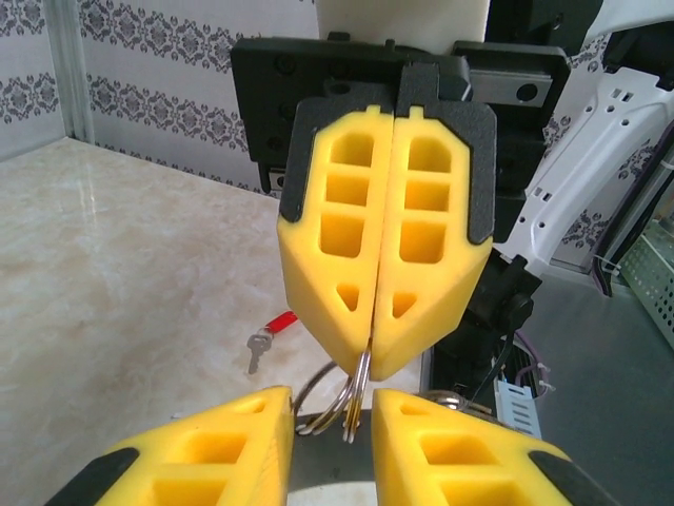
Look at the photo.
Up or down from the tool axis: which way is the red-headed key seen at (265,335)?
down
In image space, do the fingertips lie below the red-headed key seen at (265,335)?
yes
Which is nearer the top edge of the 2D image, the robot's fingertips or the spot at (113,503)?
the robot's fingertips
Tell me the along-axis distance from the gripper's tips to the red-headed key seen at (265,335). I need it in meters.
0.310
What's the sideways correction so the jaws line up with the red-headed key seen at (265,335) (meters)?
left 0.075
